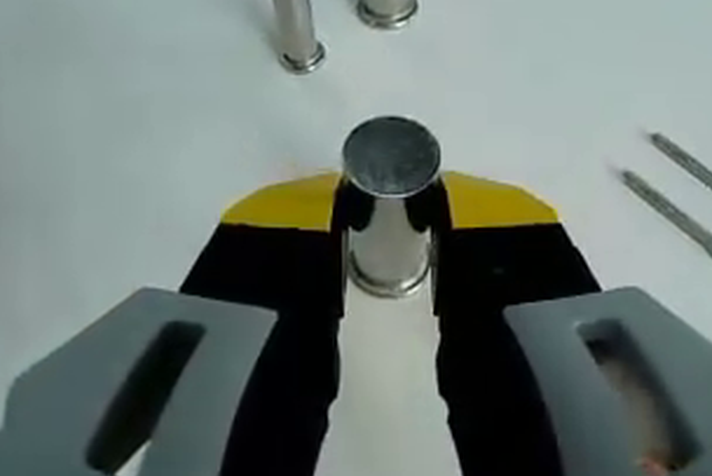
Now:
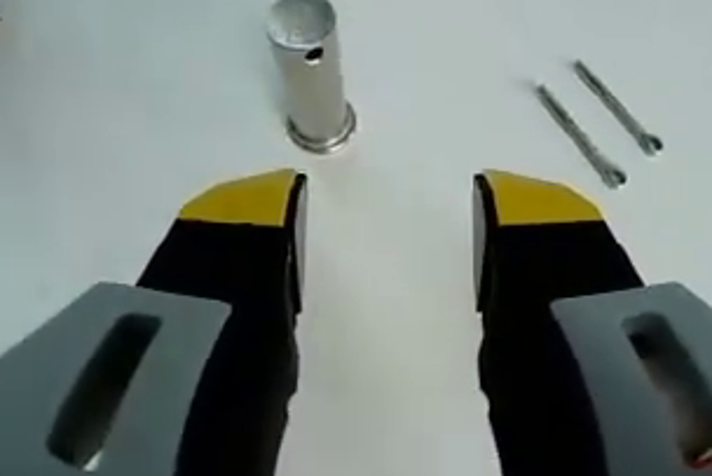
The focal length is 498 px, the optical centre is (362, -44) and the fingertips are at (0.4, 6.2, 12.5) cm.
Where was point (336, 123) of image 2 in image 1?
[412, 261]
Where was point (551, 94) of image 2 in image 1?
[637, 177]
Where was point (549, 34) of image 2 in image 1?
[615, 106]
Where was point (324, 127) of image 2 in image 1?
[398, 272]
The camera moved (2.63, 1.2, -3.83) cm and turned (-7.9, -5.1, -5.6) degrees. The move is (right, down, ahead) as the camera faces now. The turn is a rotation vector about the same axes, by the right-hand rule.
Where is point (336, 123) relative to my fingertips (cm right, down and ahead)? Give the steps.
Same point in image 1: (412, 261)
Lens distortion: noticeable, but triangulation still works here
Without the rotation = (412, 261) rotated by (7.9, 5.1, 5.6) degrees = (427, 181)
Shift in x = 427 - 336 = 91 px
Pixels from centre = 427 - 362 = 65 px
Depth = (focal length × move right - pixels from centre × move ahead) / shift = (498 × 2.63 - 65 × (-3.83)) / 91 = (1309.74 - (-248.95)) / 91 = 1558.69 / 91 = 17.1 cm
Right of the camera ≈ -1.0 cm
Down from the camera ≈ 6.0 cm
From the fingertips = (right, down, depth) - fingertips = (-1.0, 6.0, 17.1) - (0.4, 6.2, 12.5) = (-1.4, -0.2, 4.6) cm
Between the fingers? no
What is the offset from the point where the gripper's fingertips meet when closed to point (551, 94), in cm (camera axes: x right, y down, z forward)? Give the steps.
Same point in image 1: (637, 177)
Lens distortion: too large to triangulate
Estimated depth ≈ 18.2 cm
Right of the camera ≈ 7.5 cm
Down from the camera ≈ 5.5 cm
From the fingertips = (right, down, depth) - fingertips = (7.5, 5.5, 18.2) - (0.4, 6.2, 12.5) = (7.1, -0.7, 5.7) cm
Between the fingers? no
